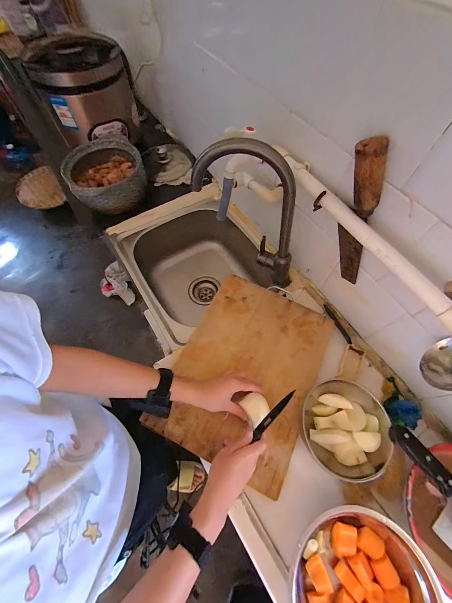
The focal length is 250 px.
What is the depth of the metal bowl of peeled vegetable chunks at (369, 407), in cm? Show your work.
Endpoints: (347, 380), (347, 482)
Physical size ≈ 18.4 cm
Size in pixels = 482 - 380 = 102 px
Distance from the camera = focal length * physical size / size in pixels = 250 * 18.4 / 102 = 45.1 cm
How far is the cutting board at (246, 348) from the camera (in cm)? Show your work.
Endpoints: (297, 303), (208, 462)
Physical size ≈ 38.3 cm
Size in pixels = sqrt((297 - 208)^2 + (462 - 303)^2) = 182 px
Distance from the camera = focal length * physical size / size in pixels = 250 * 38.3 / 182 = 52.6 cm
